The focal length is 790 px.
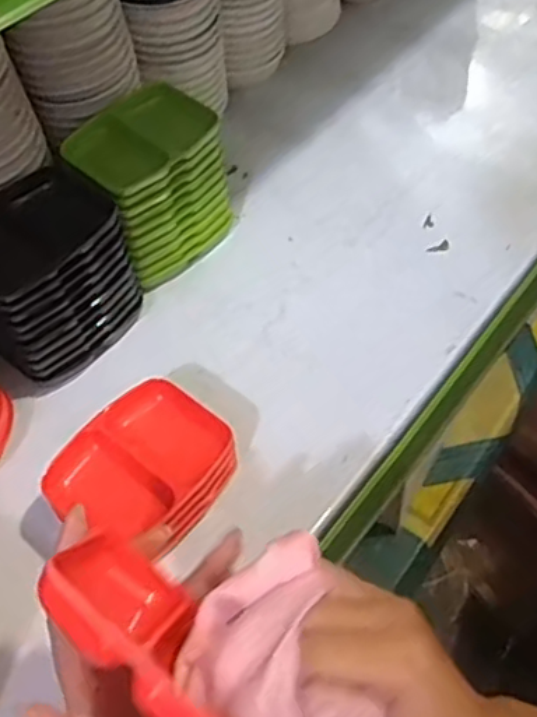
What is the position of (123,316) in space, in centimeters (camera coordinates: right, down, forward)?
(-10.2, -3.0, 55.6)

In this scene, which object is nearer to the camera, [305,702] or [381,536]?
[305,702]

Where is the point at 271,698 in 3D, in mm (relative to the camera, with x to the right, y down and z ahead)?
(1, 117, 285)

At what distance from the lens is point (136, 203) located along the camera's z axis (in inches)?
20.52

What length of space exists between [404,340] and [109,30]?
0.990 feet

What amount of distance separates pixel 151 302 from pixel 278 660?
34.0cm

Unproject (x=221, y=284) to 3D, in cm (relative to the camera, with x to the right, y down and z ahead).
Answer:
(-3.5, -5.6, 58.7)

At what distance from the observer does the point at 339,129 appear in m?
0.690

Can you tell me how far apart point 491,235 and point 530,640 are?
2.840ft

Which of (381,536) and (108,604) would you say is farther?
(381,536)

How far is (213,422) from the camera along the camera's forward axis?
472mm

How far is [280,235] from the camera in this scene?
2.022 ft

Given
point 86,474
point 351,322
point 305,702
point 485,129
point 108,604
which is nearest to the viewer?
point 305,702

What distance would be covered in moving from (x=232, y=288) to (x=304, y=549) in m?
0.290

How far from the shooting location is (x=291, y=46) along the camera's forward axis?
742mm

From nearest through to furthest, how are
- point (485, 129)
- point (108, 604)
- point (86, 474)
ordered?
point (108, 604) → point (86, 474) → point (485, 129)

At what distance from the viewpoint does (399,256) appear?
0.603 meters

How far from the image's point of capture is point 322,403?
1.739ft

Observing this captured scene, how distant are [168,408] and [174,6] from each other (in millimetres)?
300

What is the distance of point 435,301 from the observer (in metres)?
0.572

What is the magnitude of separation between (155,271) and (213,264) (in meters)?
0.047

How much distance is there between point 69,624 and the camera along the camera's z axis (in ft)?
0.958

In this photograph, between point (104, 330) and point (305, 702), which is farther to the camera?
point (104, 330)
